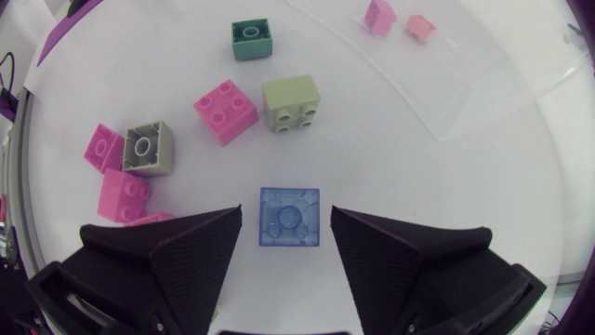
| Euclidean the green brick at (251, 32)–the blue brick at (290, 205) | 5.6 inches |
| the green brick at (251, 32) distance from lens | 6.1 inches |
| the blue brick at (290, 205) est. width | 1.2 inches |
